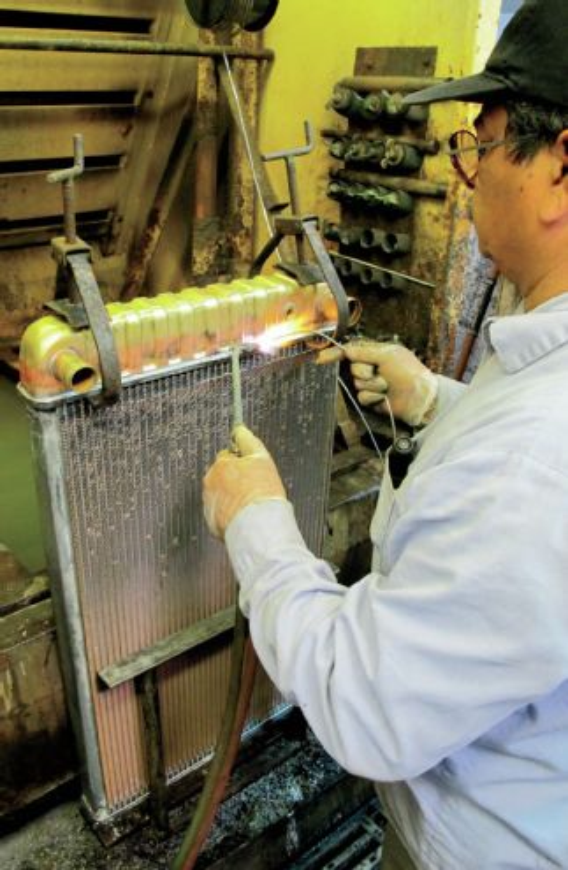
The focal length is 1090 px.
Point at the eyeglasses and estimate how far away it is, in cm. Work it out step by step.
Position in the image: (470, 153)
Edges: (461, 178), (475, 136)
Size in pixels = sqrt((475 - 461)^2 + (178 - 136)^2) = 44 px
True size ≈ 4.8 cm
Depth = focal length * true size / size in pixels = 1090 * 4.8 / 44 = 118.9 cm
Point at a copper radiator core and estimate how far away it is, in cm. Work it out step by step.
Position in the image: (159, 515)
Edges: (101, 821), (211, 289)
Size in pixels = sqrt((211 - 101)^2 + (821 - 289)^2) = 543 px
True size ≈ 64.7 cm
Depth = focal length * true size / size in pixels = 1090 * 64.7 / 543 = 129.9 cm
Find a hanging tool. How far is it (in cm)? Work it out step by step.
Position in the image: (81, 282)
Edges: (74, 137), (106, 401)
Size in pixels = sqrt((106 - 74)^2 + (401 - 137)^2) = 266 px
True size ≈ 27.4 cm
Depth = focal length * true size / size in pixels = 1090 * 27.4 / 266 = 112.3 cm
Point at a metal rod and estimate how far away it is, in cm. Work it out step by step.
Position in the image: (153, 747)
Edges: (146, 672), (162, 830)
Size in pixels = sqrt((162 - 146)^2 + (830 - 672)^2) = 159 px
True size ≈ 20.0 cm
Depth = focal length * true size / size in pixels = 1090 * 20.0 / 159 = 137.1 cm
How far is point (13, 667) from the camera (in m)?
1.322
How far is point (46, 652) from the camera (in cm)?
134.2
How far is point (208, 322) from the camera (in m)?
1.227
